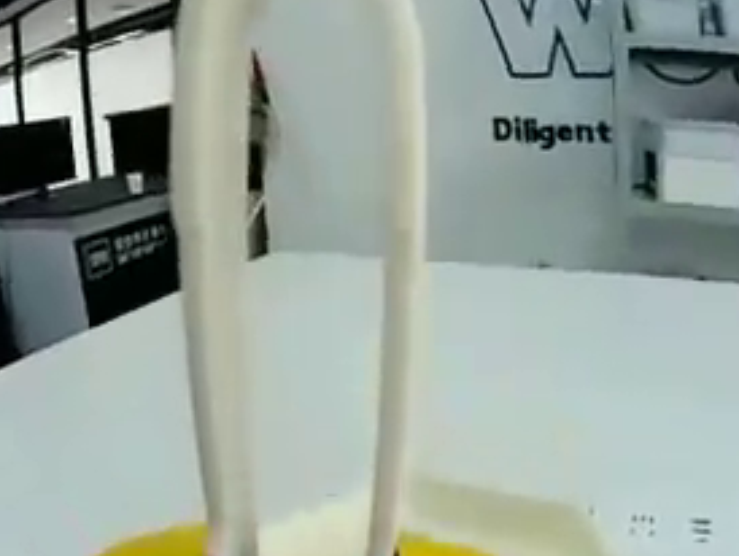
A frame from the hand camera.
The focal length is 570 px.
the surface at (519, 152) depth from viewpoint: 2.38m
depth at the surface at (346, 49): 2.39m
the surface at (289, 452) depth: 0.42m
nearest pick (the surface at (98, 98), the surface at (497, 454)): The surface at (497, 454)
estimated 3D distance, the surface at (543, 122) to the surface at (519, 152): 0.17m
